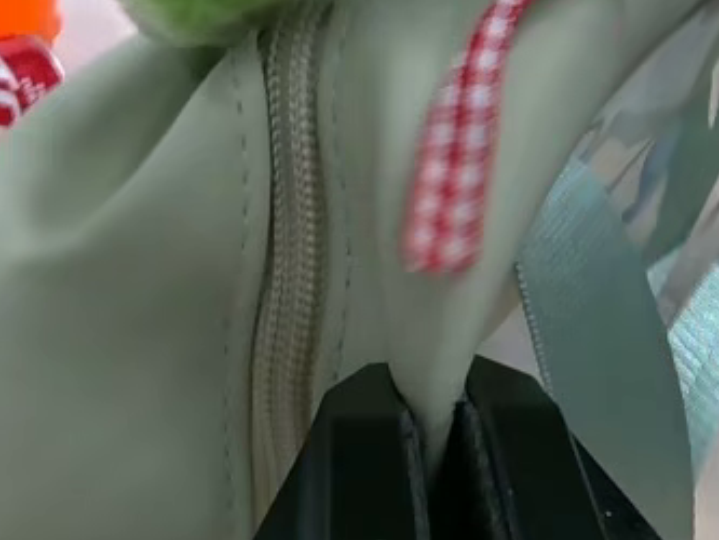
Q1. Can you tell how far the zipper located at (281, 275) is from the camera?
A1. 10.5cm

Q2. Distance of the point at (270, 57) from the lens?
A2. 10.2cm

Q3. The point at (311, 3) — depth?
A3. 10.1cm

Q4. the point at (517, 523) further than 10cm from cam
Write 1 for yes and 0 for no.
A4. 0

